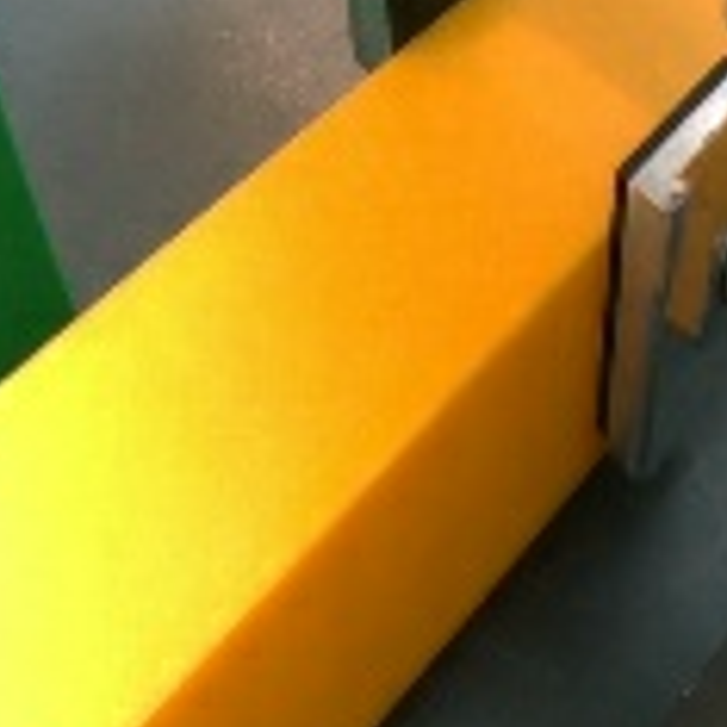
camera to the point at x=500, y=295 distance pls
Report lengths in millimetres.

110 mm

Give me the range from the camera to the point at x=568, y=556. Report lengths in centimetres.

14.0 cm

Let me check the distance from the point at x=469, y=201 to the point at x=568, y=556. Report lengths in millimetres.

46 mm

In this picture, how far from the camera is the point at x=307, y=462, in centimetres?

10.1 cm

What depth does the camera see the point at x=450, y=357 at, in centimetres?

10.6 cm

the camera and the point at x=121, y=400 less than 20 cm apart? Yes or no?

yes

